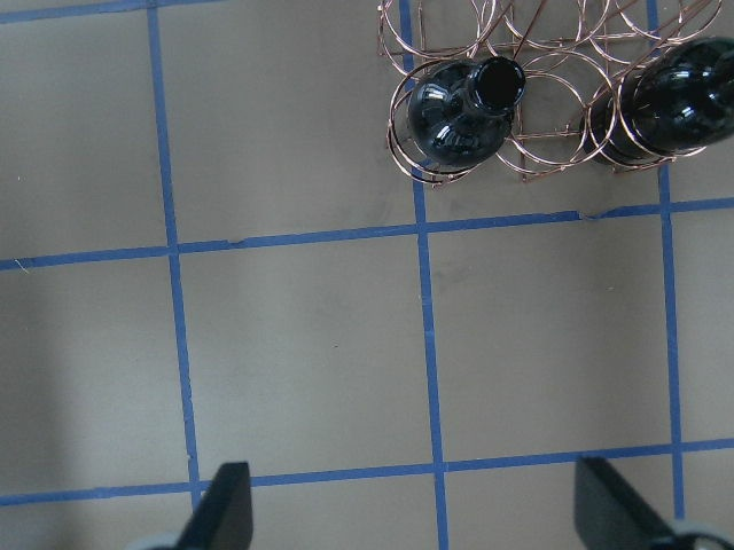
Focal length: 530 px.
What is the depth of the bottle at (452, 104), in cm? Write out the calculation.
True size ≈ 6.9 cm
Opposite edges: (412, 92), (510, 123)
Apparent size = √((510 − 412)² + (123 − 92)²) = 103 px
Depth = focal length × true size / apparent size = 530 × 6.9 / 103 = 35.5 cm
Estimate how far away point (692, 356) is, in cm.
52.2
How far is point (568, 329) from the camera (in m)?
0.522
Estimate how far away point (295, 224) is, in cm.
51.8
